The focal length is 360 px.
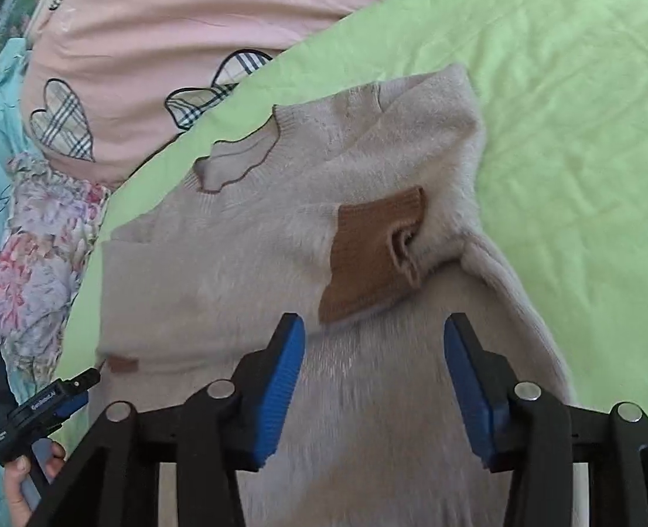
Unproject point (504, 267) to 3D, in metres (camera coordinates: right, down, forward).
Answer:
(0.082, 0.003, 0.151)

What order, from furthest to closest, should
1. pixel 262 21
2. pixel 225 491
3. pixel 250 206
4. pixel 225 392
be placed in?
pixel 262 21
pixel 250 206
pixel 225 392
pixel 225 491

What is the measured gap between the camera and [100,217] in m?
0.655

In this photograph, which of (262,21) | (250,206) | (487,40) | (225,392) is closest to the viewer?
(225,392)

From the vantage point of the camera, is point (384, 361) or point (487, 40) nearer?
point (384, 361)

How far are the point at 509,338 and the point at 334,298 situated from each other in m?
0.106

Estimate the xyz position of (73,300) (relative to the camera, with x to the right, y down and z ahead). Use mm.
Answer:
(-514, 87, 605)

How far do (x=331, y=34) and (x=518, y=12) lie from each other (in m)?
0.230

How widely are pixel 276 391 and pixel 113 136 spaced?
63.8 cm

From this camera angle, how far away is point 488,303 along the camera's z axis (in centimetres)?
15.7

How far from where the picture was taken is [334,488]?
16.7 centimetres

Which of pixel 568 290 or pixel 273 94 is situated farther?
pixel 273 94

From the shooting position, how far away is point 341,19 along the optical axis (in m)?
0.376

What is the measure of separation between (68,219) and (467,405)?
2.621 ft

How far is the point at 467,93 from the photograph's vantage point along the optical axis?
22.8 cm

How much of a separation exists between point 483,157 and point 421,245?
84mm

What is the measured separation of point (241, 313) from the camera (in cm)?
27.0

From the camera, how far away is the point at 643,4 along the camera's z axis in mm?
149

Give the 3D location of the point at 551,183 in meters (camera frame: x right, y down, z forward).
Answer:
(0.125, -0.042, 0.167)

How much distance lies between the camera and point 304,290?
9.37 inches

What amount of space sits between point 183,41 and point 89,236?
1.502 ft

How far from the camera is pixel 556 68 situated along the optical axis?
192mm
